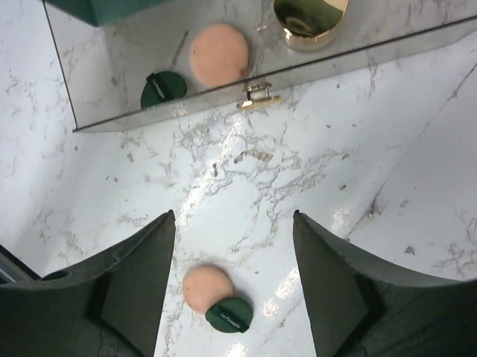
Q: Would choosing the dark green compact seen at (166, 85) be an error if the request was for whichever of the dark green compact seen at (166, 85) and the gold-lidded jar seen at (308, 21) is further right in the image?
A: yes
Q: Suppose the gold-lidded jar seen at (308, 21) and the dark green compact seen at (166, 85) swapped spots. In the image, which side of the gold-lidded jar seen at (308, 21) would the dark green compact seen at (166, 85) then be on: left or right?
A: right
